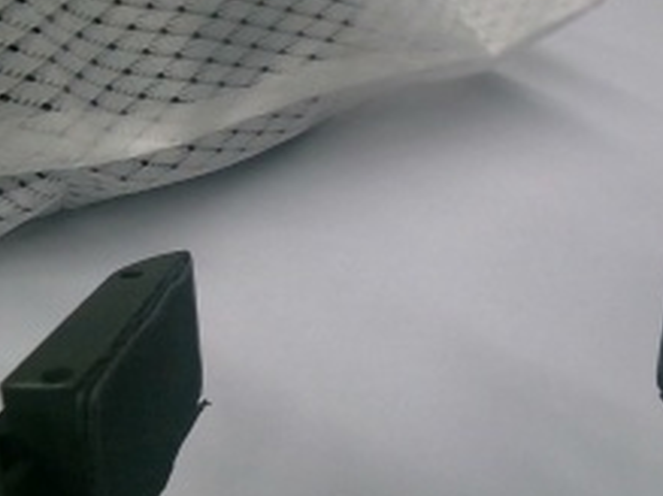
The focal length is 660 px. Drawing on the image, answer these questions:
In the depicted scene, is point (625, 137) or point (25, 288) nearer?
point (25, 288)

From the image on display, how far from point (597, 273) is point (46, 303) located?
166 mm

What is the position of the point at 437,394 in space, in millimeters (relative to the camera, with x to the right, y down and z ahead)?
(28, 39, 173)

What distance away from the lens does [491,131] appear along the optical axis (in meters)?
0.259

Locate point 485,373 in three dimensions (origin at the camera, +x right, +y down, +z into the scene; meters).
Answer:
(0.043, 0.035, 0.179)

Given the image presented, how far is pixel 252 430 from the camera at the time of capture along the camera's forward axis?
0.530 feet

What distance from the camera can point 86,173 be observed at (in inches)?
7.07

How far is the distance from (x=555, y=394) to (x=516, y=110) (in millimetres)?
138

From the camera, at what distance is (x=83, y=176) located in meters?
0.181

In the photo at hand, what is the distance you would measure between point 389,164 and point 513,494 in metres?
0.123

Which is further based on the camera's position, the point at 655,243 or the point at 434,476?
the point at 655,243

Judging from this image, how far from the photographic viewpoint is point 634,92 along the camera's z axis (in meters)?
0.291

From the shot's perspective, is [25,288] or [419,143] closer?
[25,288]

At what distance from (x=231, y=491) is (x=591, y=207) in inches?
6.20

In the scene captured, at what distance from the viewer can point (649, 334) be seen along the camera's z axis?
0.638 ft

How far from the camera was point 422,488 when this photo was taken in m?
0.156

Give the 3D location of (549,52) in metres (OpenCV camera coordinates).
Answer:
(0.104, -0.093, 0.308)

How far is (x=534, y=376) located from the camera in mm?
179

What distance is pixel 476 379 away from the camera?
6.97 inches

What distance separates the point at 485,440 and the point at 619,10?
11.16 inches

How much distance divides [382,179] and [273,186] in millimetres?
38
